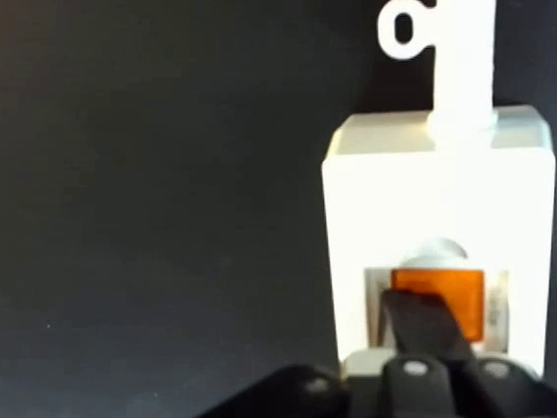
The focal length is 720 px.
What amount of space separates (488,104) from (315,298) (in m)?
0.083

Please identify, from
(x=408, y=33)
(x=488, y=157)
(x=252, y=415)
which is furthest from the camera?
(x=408, y=33)

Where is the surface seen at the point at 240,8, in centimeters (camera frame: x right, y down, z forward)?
(-1.0, -5.3, 19.4)

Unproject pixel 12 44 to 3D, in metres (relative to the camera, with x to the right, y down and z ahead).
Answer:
(-0.077, -0.047, 0.212)

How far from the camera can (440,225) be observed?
167mm

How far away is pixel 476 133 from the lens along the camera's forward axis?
0.170 meters

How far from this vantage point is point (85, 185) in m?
0.225

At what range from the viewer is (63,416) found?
0.871 ft

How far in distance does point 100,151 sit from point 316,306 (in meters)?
0.082

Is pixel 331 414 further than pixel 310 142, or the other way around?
pixel 310 142

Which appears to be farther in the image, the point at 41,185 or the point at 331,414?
the point at 41,185

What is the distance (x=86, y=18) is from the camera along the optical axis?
204 mm

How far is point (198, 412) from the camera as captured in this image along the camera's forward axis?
0.251 m

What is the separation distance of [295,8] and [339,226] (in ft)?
0.197

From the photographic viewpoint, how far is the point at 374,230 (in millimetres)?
171

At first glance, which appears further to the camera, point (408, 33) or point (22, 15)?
point (22, 15)

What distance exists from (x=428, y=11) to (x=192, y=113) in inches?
2.78

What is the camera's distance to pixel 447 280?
17.0cm

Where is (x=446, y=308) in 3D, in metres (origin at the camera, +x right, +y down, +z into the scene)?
(0.037, 0.022, 0.155)

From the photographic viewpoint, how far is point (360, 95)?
7.72 inches

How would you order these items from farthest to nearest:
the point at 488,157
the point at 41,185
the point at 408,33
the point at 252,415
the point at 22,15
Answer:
the point at 41,185
the point at 22,15
the point at 408,33
the point at 488,157
the point at 252,415

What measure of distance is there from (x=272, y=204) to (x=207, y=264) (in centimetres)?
3.1
